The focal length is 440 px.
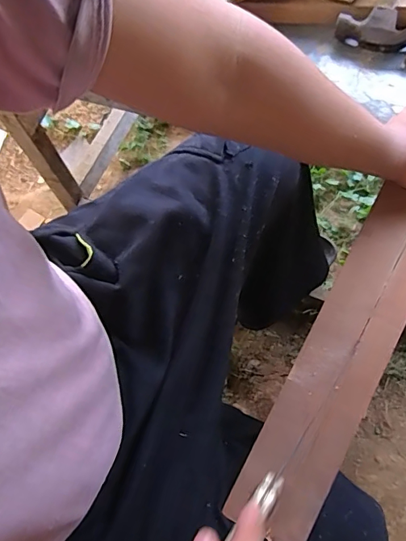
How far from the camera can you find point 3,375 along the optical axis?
0.29 m

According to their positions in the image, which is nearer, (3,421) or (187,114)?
(3,421)

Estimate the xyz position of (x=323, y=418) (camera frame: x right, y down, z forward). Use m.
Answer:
(0.136, 0.167, 0.474)

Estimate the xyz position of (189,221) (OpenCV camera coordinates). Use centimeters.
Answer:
(-1.4, -5.5, 53.4)

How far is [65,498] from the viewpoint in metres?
0.34

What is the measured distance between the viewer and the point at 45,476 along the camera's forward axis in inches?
12.41

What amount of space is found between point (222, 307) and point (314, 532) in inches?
10.88

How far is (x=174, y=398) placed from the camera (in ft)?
1.66

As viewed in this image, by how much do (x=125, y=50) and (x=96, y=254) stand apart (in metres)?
0.26

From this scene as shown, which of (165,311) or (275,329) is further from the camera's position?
(275,329)

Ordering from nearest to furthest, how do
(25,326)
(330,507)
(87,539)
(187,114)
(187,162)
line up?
(25,326)
(187,114)
(87,539)
(330,507)
(187,162)

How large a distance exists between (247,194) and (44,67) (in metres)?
0.30

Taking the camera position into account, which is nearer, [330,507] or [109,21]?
[109,21]

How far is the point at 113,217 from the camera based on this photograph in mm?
532

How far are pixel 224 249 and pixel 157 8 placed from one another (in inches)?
11.37

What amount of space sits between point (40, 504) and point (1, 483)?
0.05 meters

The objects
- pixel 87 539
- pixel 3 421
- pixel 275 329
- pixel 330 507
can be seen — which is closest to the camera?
pixel 3 421

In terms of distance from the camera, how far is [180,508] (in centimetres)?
46.3

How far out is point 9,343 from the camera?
0.30m

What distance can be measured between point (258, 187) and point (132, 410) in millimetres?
308

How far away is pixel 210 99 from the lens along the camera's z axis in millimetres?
350

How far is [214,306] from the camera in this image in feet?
1.78

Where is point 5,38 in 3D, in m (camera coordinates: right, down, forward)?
(-0.108, -0.126, 0.271)
